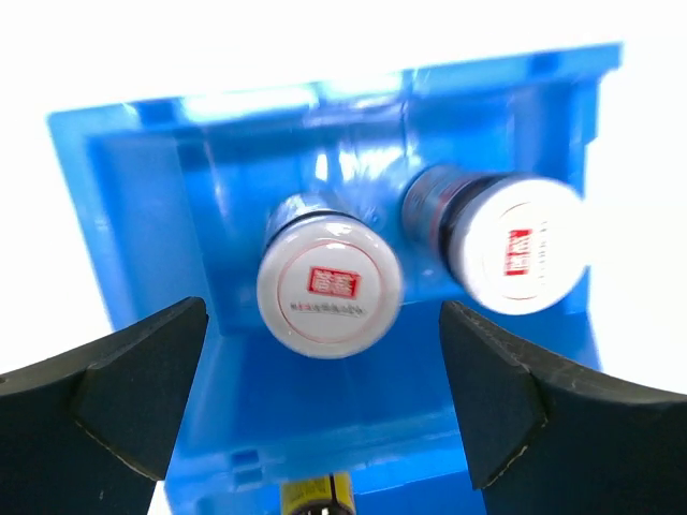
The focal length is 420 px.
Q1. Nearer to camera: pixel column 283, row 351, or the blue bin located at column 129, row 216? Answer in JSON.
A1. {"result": "blue bin located at column 129, row 216"}

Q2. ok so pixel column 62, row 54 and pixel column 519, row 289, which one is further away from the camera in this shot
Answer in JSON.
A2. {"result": "pixel column 62, row 54"}

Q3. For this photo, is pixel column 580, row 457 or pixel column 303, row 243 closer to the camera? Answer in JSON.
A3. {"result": "pixel column 580, row 457"}

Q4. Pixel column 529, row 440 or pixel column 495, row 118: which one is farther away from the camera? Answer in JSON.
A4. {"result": "pixel column 495, row 118"}

